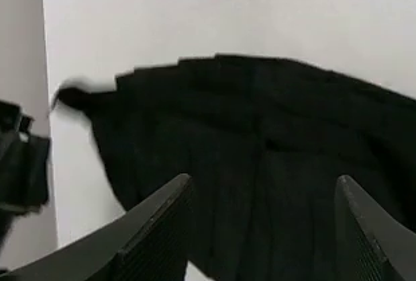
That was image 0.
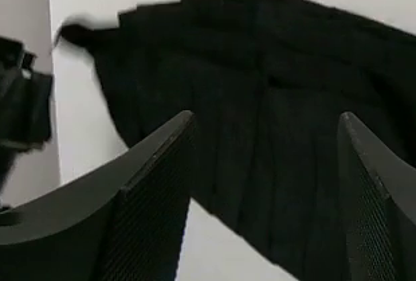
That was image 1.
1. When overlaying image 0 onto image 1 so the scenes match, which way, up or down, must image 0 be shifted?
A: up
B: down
A
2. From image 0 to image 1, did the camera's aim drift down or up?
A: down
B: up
A
